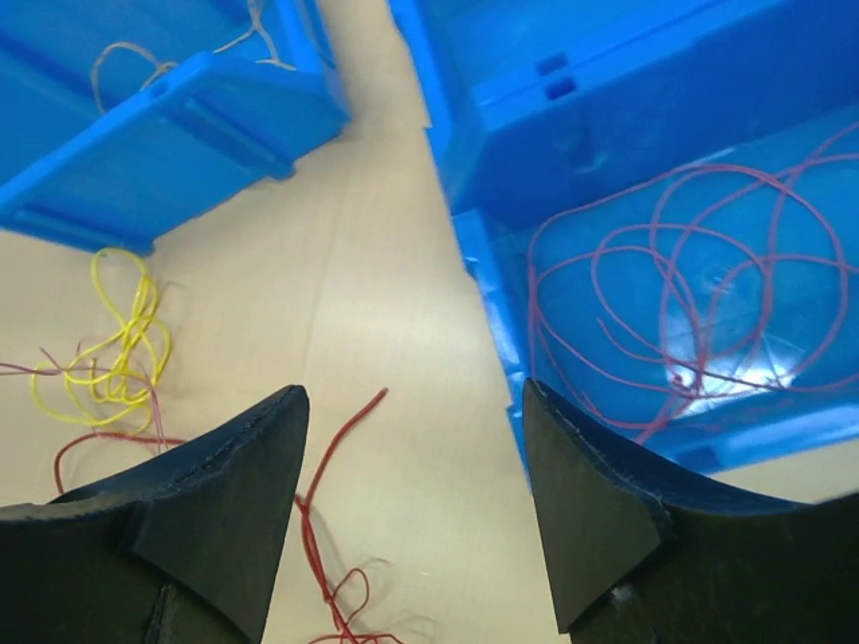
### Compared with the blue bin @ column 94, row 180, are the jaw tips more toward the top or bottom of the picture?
bottom

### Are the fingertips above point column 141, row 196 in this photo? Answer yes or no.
no

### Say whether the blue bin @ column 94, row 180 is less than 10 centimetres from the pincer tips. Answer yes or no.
no

